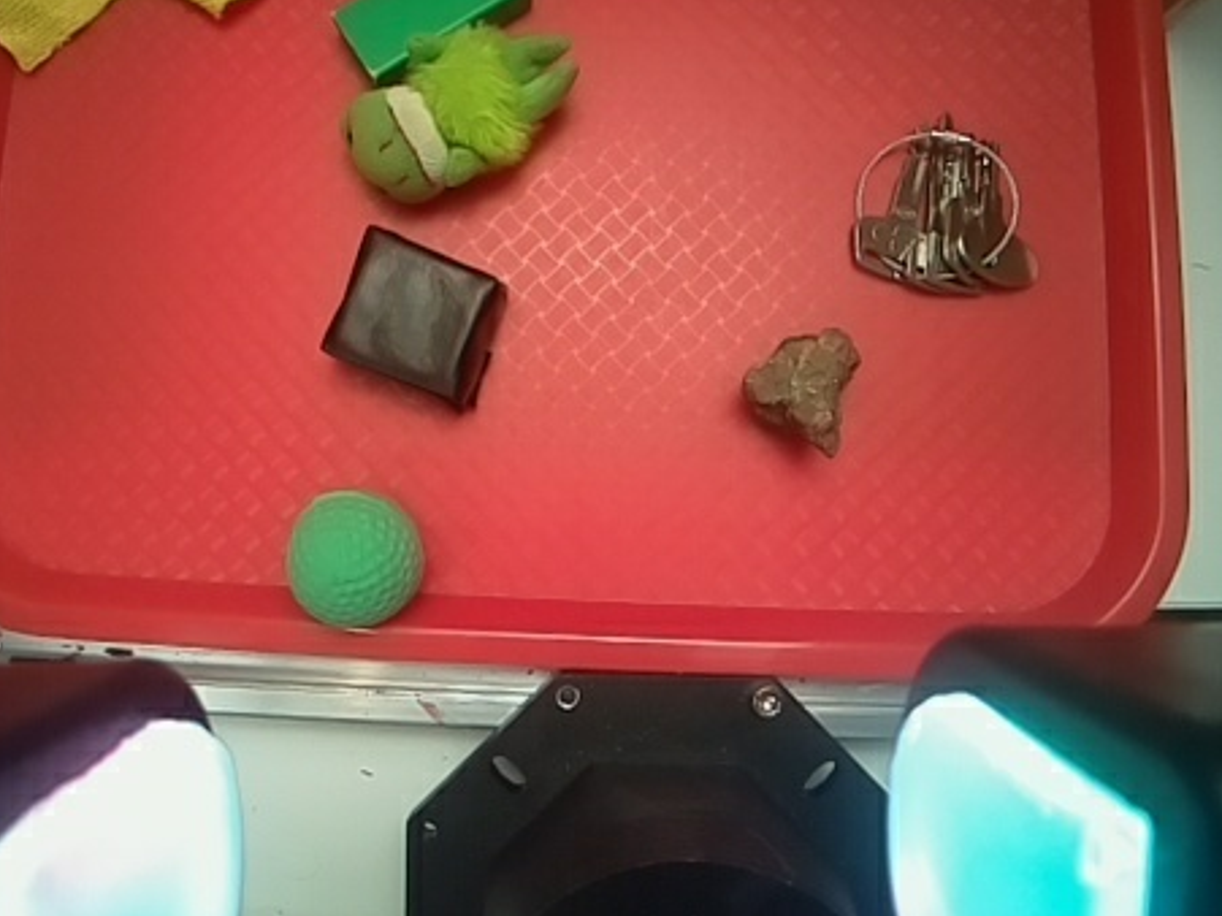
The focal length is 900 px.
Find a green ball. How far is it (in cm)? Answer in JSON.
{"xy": [353, 559], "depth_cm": 23.8}
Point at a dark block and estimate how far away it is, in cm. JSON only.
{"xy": [415, 313], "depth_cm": 26.3}
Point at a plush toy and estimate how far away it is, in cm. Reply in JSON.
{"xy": [459, 107], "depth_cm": 27.1}
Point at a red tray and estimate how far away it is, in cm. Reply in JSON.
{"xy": [1117, 220], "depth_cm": 27.9}
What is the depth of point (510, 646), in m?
0.26
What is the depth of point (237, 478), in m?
0.28
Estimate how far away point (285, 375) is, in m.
0.29
